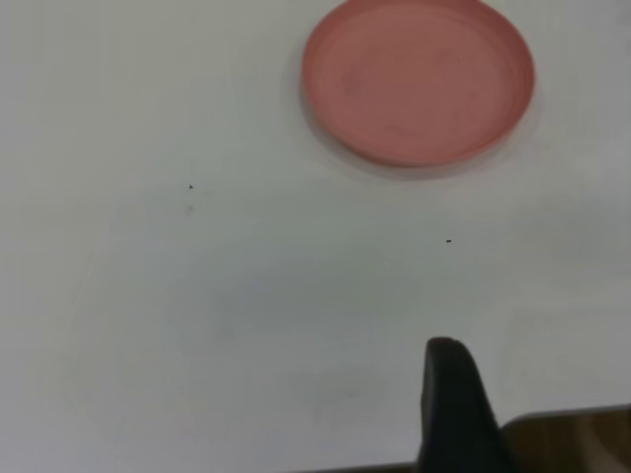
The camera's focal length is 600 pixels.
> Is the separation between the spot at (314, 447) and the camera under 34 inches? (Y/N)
Y.
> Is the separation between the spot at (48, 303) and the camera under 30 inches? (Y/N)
Y.
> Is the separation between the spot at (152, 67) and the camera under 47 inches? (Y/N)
Y.
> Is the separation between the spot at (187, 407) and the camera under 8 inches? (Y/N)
N.
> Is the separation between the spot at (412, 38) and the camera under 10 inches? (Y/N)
N.
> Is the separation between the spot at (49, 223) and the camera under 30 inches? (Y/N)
Y.
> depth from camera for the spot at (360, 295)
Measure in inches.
17.9 inches.
